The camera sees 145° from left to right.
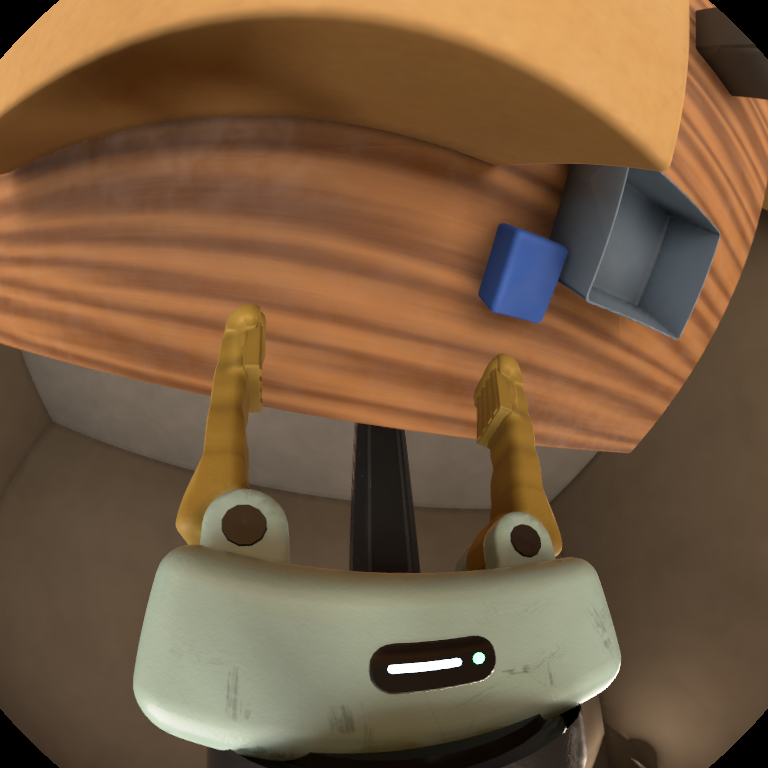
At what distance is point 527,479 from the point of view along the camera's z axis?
0.269 ft

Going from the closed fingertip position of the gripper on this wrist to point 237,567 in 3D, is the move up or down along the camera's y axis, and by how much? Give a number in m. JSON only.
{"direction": "down", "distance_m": 0.041}

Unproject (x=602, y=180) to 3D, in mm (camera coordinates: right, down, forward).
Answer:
(167, -155, 151)

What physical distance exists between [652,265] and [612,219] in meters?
0.173

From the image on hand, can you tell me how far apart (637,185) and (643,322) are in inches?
5.53

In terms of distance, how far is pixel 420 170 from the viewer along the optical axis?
201 mm

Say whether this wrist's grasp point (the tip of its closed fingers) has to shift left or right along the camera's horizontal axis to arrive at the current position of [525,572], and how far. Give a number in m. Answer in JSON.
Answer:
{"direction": "right", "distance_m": 0.029}

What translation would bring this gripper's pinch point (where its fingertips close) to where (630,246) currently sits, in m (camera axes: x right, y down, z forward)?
(0.267, -0.134, 0.091)

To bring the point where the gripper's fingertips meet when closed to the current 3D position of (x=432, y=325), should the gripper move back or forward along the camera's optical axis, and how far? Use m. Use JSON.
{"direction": "forward", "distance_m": 0.154}

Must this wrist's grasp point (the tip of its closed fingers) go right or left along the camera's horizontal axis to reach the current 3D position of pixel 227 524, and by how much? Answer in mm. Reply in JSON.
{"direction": "left", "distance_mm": 28}

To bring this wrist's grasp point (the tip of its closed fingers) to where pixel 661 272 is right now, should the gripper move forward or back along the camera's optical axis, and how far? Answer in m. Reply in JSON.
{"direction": "forward", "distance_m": 0.089}

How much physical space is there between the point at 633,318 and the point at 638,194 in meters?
0.147

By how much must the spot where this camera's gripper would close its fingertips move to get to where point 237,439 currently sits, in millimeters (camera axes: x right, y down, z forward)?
(-35, 28, -65)

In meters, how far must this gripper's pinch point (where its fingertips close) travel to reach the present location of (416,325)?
0.163

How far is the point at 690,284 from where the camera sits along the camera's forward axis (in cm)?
18.5

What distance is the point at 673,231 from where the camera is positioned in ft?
0.640

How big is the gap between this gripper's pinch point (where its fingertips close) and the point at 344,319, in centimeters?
15.8

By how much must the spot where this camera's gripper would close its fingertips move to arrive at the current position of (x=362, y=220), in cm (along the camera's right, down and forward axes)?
(-1.6, -12.2, 9.1)

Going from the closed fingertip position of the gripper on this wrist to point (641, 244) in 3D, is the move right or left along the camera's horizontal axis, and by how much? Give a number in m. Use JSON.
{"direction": "right", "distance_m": 0.285}

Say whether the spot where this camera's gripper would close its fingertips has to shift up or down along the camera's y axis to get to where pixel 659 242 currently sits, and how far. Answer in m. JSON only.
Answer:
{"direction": "up", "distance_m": 0.149}
